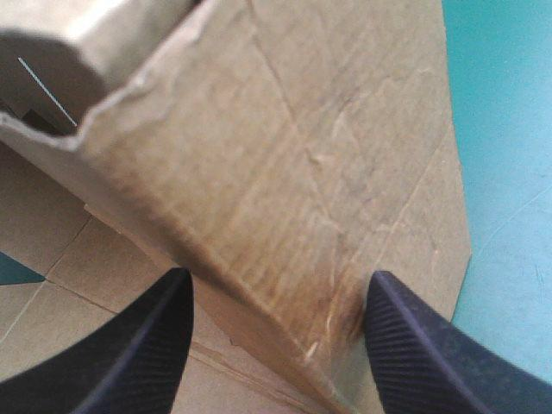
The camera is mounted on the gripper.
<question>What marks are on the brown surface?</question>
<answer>It has creases and wrinkles running across it.</answer>
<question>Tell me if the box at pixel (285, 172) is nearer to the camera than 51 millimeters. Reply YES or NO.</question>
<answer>NO.</answer>
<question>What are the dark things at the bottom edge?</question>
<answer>Gripper fingers</answer>
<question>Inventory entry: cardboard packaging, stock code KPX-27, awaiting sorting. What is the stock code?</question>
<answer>KPX-27</answer>
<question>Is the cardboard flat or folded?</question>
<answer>The cardboard is folded.</answer>
